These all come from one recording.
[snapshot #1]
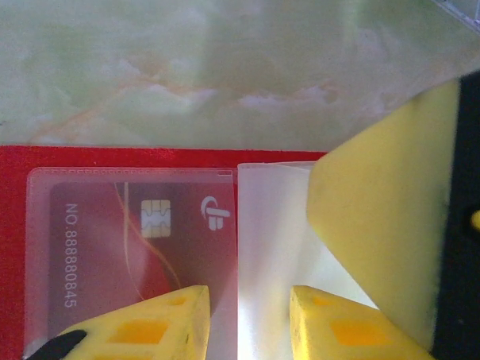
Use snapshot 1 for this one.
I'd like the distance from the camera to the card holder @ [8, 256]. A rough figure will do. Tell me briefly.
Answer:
Somewhere near 8 cm.
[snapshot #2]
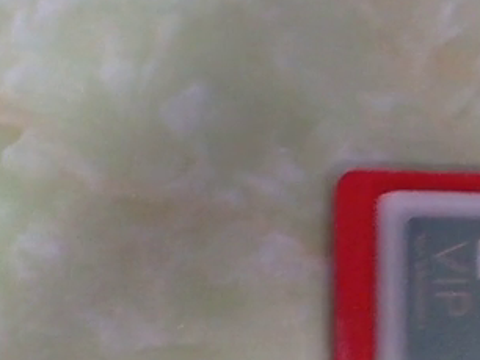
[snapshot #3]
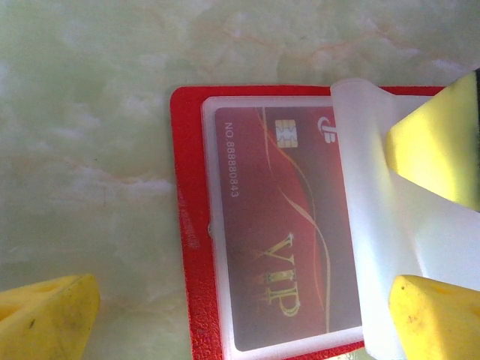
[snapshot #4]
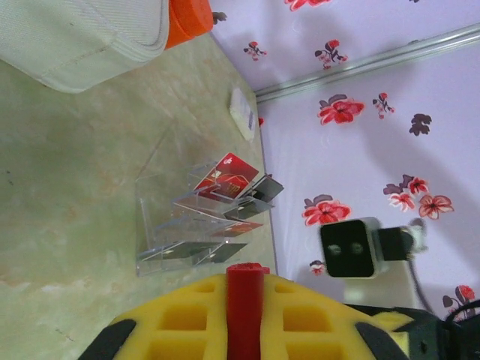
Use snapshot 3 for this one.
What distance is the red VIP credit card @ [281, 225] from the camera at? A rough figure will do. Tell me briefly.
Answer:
Looks like 11 cm.
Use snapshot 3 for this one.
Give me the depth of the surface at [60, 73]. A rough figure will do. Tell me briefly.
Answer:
It's roughly 11 cm from the lens.
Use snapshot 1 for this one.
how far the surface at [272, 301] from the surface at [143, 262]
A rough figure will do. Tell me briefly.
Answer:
~4 cm
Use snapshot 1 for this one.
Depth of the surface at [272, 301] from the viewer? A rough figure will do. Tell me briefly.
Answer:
The depth is 9 cm.
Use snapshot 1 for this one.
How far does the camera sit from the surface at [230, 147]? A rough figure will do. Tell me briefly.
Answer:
It's about 11 cm away.
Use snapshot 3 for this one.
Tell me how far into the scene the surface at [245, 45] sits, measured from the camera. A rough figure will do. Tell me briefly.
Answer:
Somewhere near 12 cm.
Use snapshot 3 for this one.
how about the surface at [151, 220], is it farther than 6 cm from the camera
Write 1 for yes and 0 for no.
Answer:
1
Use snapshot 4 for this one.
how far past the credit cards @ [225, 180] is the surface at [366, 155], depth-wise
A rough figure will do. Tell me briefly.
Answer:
Roughly 43 cm.
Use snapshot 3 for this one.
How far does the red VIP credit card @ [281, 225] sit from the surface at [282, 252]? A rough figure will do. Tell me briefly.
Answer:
I'd say 1 cm.
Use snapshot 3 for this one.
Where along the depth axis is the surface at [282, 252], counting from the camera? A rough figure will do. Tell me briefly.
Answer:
11 cm or so.
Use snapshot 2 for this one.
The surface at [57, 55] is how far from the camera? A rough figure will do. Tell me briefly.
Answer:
Somewhere near 16 cm.
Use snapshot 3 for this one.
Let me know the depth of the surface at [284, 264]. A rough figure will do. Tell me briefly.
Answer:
I'd say 11 cm.
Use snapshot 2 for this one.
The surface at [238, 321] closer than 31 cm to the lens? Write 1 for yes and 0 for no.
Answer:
1
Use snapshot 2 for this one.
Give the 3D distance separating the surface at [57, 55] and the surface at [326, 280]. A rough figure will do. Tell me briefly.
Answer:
About 9 cm, straight-line.
